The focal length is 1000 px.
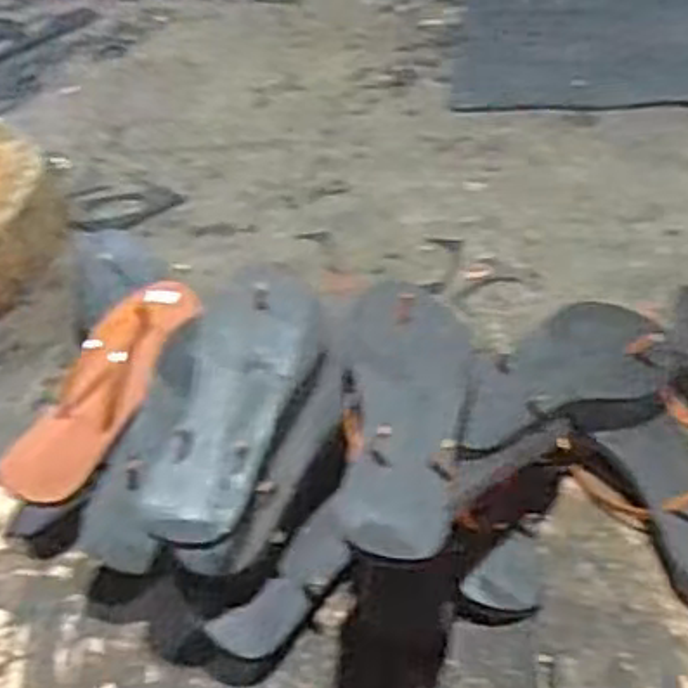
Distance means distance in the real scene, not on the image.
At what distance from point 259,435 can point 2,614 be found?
0.249 metres

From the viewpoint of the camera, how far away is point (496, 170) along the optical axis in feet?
3.626

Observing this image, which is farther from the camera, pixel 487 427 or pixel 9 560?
pixel 9 560

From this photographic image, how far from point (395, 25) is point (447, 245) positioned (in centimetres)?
48.4

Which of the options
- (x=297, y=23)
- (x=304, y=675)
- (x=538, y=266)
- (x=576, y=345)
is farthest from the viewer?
(x=297, y=23)

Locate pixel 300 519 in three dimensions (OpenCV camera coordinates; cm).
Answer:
(-3.1, 12.5, 71.7)

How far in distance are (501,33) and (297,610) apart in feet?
2.863

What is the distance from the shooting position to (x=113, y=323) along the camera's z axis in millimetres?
876

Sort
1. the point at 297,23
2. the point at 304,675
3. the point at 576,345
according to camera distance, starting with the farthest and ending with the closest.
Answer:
1. the point at 297,23
2. the point at 576,345
3. the point at 304,675

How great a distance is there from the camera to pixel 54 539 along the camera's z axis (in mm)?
798

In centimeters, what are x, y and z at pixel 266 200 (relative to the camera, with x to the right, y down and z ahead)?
(-8.7, -16.1, 112.5)

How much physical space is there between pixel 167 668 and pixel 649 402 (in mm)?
434

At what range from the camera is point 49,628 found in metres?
0.747

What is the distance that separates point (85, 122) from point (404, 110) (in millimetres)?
406

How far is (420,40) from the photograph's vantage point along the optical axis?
4.405 ft

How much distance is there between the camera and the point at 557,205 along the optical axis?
1.051 metres

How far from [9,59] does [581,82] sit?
0.794 meters

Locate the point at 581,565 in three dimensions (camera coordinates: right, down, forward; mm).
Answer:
(176, 165, 736)

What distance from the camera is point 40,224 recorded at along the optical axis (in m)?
1.065

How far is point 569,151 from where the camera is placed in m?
1.112

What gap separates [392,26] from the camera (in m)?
1.379

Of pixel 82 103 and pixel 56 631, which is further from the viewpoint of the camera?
pixel 82 103

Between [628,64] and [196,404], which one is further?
[628,64]
